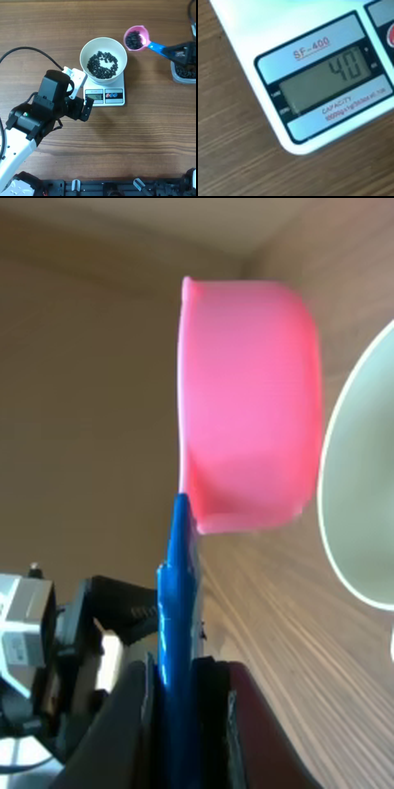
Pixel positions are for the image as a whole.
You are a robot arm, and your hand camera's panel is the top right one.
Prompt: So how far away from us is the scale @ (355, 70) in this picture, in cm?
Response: The depth is 25.4 cm.

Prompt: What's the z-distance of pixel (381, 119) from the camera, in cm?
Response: Its depth is about 26.9 cm.

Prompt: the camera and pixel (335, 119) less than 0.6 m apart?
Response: yes

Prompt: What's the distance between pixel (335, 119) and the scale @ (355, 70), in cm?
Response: It's about 3.1 cm.

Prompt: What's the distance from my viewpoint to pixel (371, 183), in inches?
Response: 10.4 in, roughly.

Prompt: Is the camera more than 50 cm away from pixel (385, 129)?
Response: no

